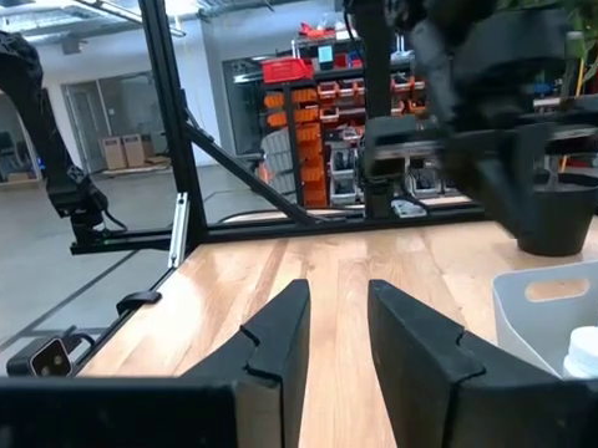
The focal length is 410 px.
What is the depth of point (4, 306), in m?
2.69
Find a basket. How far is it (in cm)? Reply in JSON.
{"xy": [285, 69], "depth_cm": 264.6}
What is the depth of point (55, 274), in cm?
316.8
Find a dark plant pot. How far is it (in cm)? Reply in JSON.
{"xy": [567, 204], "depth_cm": 51.8}
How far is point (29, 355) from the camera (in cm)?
37.8
